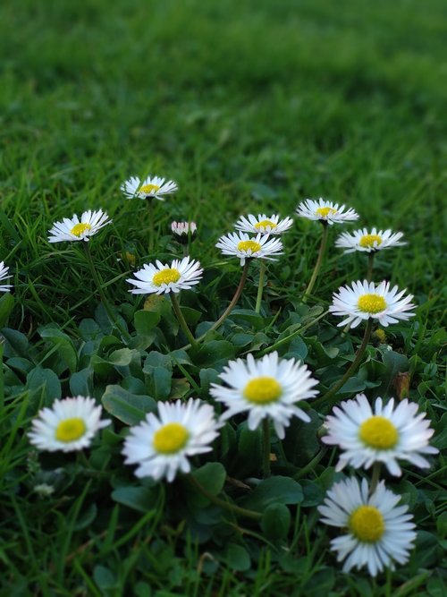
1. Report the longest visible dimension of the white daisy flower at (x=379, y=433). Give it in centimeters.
Around 2.6 cm
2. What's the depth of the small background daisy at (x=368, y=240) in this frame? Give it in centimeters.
Around 29.6 cm
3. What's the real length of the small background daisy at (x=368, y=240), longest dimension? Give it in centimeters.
Around 1.9 cm
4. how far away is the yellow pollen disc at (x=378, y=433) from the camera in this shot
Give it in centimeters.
Around 23.1 cm
